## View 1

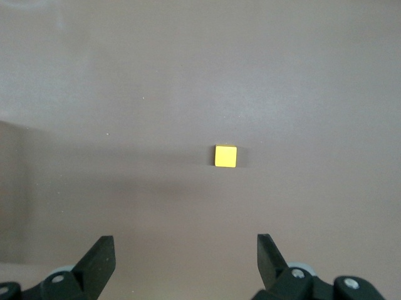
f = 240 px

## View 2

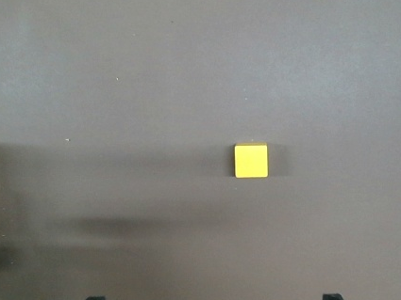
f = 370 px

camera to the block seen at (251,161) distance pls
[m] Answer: About 0.561 m from the camera.
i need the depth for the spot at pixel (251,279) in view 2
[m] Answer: Depth: 0.627 m.
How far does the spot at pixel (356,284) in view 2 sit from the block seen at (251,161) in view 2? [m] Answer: Roughly 0.292 m in a straight line.
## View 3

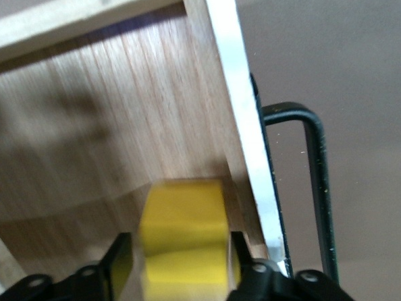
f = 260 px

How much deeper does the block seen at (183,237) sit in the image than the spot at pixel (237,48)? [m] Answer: I'd say 0.043 m.
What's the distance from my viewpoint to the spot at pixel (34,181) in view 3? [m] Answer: Roughly 0.182 m from the viewpoint.
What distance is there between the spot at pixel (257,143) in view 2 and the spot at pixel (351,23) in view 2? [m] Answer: It comes to 0.240 m.
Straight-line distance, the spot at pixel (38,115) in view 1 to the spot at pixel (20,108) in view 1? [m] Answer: Around 0.053 m, point to point.
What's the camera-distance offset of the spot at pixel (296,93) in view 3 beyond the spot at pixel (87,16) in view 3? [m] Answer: Something like 0.181 m.
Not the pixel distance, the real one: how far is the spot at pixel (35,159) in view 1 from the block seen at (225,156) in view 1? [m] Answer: Estimated: 0.521 m.
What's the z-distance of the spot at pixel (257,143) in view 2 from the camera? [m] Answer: Close to 0.599 m.
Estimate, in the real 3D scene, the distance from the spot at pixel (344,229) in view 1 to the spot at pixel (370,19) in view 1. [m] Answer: They're about 0.531 m apart.
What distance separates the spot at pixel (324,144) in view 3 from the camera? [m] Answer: The spot at pixel (324,144) in view 3 sits about 0.136 m away.
